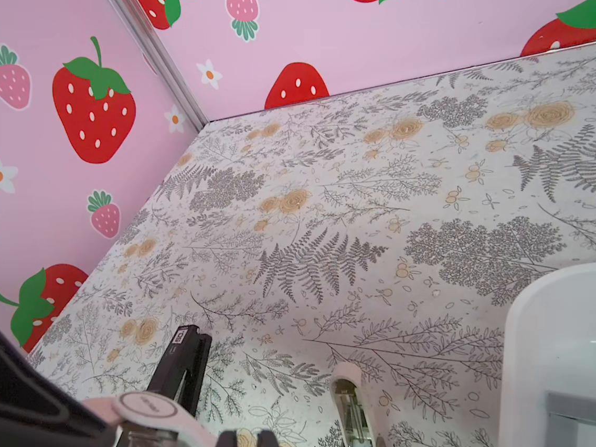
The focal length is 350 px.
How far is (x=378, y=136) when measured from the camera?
0.53m

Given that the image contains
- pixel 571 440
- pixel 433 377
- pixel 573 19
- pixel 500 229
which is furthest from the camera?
pixel 573 19

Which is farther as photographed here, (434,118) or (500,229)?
(434,118)

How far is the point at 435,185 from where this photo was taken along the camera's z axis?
42.0 centimetres

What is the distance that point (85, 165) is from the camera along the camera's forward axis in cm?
66.3

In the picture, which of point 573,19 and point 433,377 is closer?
point 433,377

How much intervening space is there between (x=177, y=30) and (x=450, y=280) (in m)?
0.70

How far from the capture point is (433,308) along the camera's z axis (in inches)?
12.77

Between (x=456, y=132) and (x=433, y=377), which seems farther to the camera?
(x=456, y=132)

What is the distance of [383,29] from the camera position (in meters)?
0.58

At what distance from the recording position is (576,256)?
0.31 meters

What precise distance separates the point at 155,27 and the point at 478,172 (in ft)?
2.28

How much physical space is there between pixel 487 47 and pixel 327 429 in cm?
51.9

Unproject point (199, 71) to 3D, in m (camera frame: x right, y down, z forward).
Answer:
(-0.223, -0.315, 0.783)

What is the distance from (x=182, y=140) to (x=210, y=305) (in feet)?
1.80

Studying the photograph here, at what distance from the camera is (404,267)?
1.193 ft

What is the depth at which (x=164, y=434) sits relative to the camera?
95mm

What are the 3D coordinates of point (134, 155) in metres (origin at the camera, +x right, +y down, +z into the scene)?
(-0.368, -0.141, 0.752)

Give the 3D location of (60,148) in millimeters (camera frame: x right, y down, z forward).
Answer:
(-453, -134, 623)

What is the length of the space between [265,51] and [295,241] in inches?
16.13

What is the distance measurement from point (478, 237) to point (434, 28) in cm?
33.9

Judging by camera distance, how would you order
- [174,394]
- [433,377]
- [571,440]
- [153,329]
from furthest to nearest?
[153,329], [174,394], [433,377], [571,440]

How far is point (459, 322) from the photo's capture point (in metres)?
0.31
